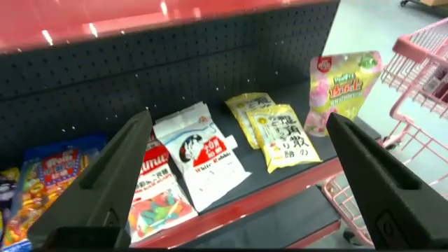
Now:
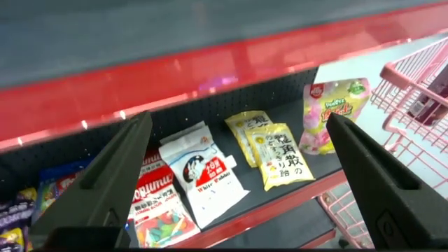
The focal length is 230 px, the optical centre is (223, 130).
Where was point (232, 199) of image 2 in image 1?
[233, 181]
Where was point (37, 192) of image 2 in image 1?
[20, 172]
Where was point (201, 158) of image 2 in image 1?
[199, 137]
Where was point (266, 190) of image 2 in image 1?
[269, 171]
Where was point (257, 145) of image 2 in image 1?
[260, 125]
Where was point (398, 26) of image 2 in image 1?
out of view
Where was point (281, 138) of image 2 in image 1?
[285, 120]
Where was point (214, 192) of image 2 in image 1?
[213, 172]
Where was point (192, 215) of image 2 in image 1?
[188, 197]
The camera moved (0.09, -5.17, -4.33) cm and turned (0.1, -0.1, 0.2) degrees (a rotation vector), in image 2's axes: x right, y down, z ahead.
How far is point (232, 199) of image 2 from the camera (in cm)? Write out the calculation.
Same point in image 1: (233, 181)
Lens distortion: small
Corrected for the turn = (233, 181) rotated by (-0.1, 0.1, -0.2) degrees = (234, 181)
Parallax in y = 181 - 199 = -18 px
Pixels from centre = 181 - 130 = 51 px
Depth = (focal length * move down - pixels from centre * move ahead) / parallax = (230 * (-5.17) - 51 * (-4.33)) / (-18) = (-1189.1 - (-220.83)) / (-18) = -968.27 / (-18) = 53.8 cm
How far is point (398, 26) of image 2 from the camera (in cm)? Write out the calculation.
Same point in image 1: out of view, so can't triangulate
Estimated depth ≈ 26.6 cm
